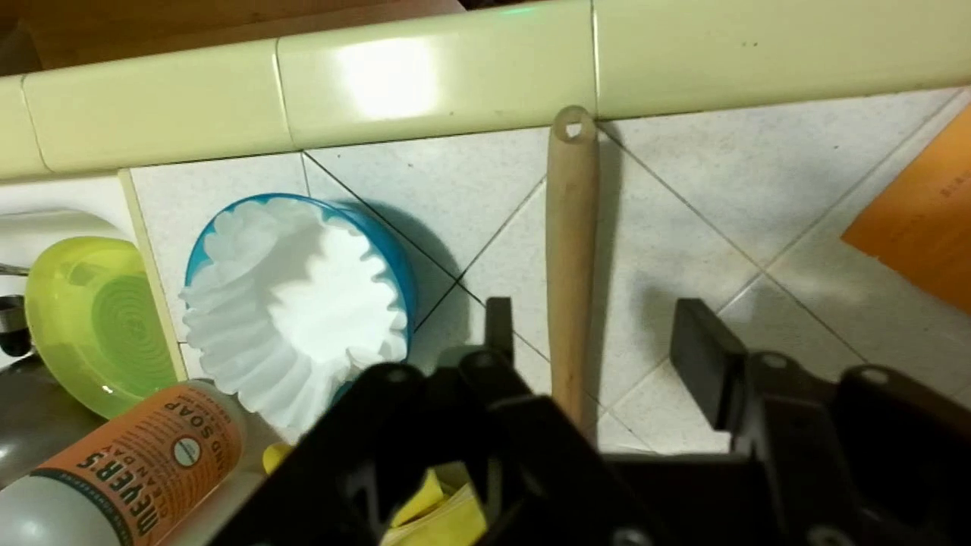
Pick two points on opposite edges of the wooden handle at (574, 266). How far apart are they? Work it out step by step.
True span ≈ 2.3 cm
Edge pixels: (546, 265), (593, 267)
Span in the image = sqrt((593 - 546)^2 + (267 - 265)^2) = 47 px
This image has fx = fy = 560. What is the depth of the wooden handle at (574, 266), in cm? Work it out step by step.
Distance = focal length * true span / span in the image = 560 * 2.3 / 47 = 27.4 cm
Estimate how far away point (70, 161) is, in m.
0.316
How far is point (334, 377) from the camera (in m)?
0.277
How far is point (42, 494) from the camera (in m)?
0.250
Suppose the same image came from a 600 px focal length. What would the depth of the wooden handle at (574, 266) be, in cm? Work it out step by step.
Distance = focal length * true span / span in the image = 600 * 2.3 / 47 = 29.4 cm
